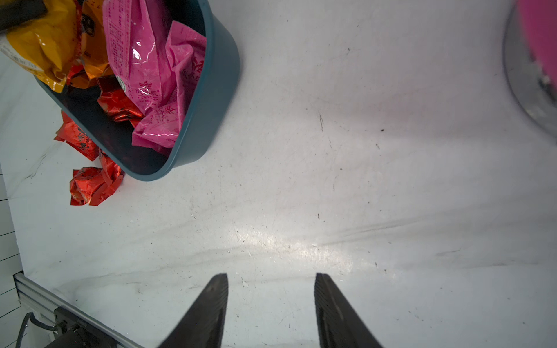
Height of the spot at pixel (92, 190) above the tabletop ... 0.035 metres
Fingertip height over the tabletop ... 0.108 metres
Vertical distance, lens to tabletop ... 0.188 metres
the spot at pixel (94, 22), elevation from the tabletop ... 0.057 metres
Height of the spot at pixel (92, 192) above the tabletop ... 0.036 metres
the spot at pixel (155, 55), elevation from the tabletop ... 0.049 metres
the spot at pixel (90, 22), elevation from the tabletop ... 0.060 metres
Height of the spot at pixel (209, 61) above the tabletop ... 0.061 metres
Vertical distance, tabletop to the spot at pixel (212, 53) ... 0.061 metres
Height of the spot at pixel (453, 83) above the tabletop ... 0.000 metres
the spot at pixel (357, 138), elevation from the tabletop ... 0.000 metres
